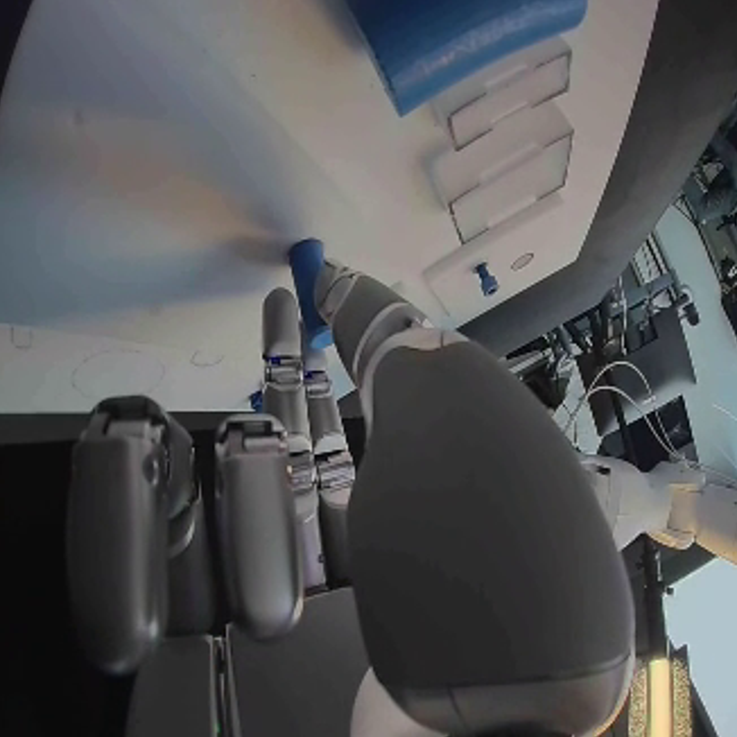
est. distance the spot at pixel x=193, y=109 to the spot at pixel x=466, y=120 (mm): 96
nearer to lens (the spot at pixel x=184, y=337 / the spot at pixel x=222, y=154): spot at pixel x=222, y=154
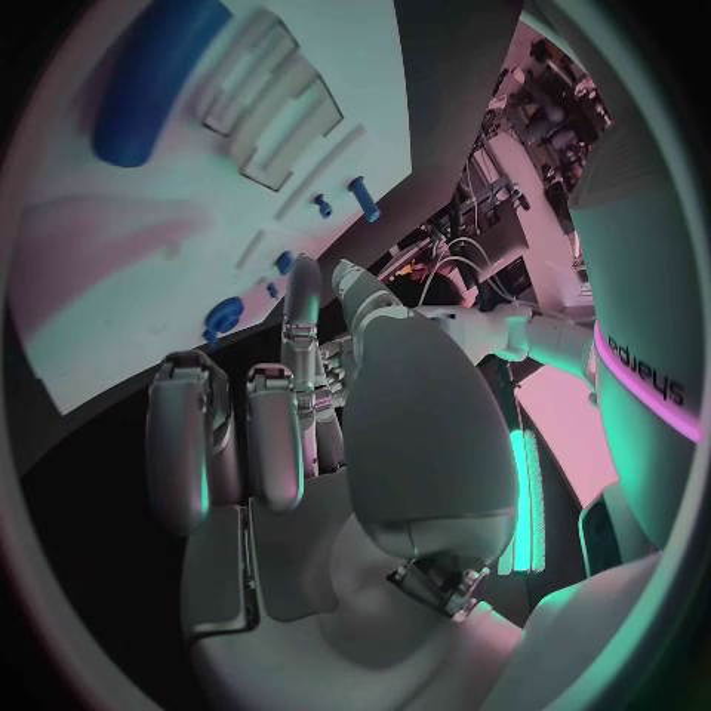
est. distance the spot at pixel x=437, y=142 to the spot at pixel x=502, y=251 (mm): 1324
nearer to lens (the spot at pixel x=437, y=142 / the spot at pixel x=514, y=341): spot at pixel x=437, y=142
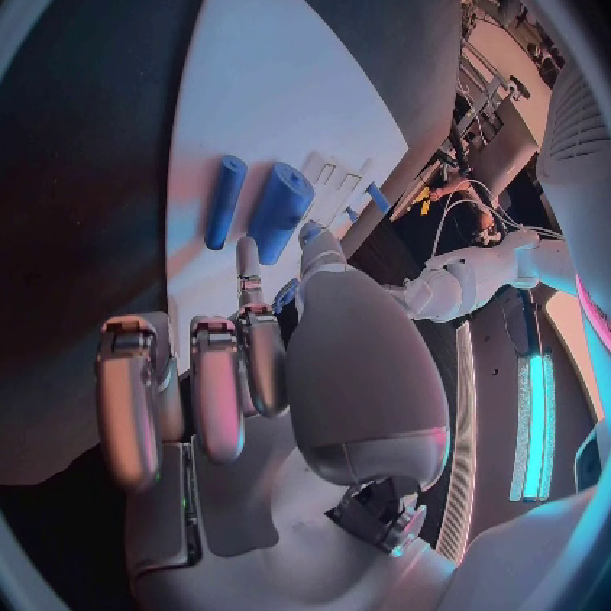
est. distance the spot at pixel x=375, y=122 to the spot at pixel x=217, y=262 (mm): 189
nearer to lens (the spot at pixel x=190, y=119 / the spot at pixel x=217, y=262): spot at pixel x=190, y=119
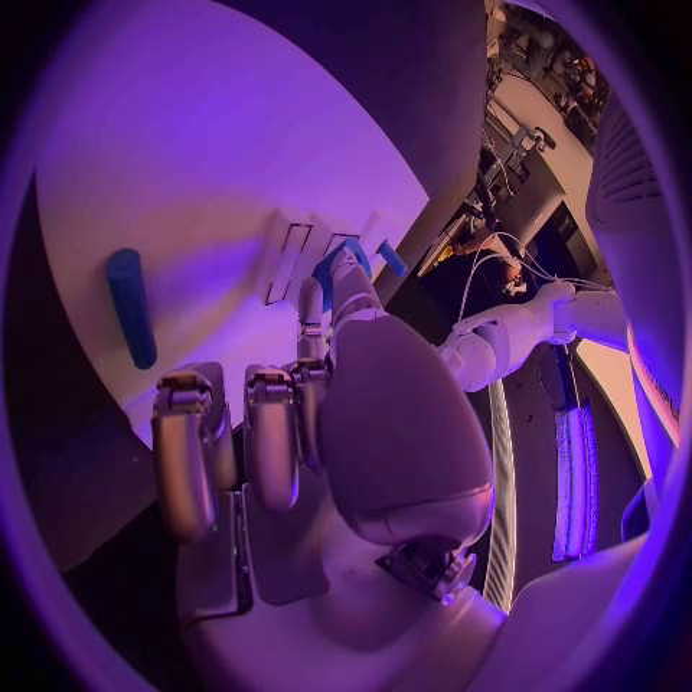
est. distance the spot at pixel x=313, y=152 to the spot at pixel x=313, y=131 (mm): 10
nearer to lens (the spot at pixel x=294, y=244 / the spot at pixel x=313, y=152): spot at pixel x=313, y=152
